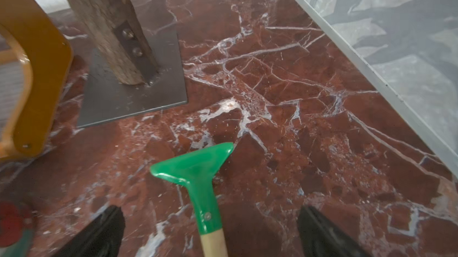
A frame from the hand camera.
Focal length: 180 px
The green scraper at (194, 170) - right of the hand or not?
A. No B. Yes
A
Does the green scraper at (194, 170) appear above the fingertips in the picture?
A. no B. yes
B
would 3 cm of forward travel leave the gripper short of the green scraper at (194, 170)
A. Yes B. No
A
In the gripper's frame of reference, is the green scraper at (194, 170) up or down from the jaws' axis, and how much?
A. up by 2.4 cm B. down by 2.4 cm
B
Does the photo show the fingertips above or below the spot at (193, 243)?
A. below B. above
B
